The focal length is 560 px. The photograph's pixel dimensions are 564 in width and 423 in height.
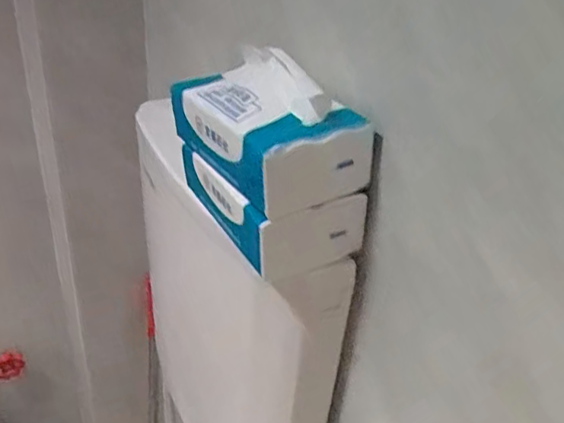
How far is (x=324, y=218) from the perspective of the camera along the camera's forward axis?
0.42 metres

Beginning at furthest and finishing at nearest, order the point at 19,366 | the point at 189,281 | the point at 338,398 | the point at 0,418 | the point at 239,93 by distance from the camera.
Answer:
the point at 0,418, the point at 19,366, the point at 189,281, the point at 338,398, the point at 239,93

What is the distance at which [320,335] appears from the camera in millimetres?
478

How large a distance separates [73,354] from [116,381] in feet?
0.42

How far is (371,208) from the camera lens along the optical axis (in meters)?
0.43

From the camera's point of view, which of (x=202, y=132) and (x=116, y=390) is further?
(x=116, y=390)

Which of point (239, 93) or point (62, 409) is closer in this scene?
point (239, 93)

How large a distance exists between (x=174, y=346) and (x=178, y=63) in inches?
20.78

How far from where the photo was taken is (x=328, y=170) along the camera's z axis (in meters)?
0.40

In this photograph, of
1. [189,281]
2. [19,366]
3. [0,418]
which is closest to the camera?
[189,281]

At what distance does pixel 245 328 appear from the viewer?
3.370 feet

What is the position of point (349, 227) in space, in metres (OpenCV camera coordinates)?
(0.052, 0.013, 0.429)

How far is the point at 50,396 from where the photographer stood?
51.77 inches

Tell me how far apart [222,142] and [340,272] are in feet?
0.46

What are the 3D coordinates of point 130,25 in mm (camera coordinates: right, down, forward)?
(-189, -232, 698)

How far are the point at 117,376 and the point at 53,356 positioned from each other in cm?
15.9

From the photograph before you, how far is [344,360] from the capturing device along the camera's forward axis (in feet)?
1.64

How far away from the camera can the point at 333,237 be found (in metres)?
0.43

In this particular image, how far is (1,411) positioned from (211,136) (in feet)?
3.83

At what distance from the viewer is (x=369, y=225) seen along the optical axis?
1.427 ft

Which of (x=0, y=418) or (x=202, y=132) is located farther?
(x=0, y=418)

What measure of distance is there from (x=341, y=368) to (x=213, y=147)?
0.761ft

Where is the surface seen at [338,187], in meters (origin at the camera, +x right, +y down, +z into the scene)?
(0.041, -0.017, 0.408)
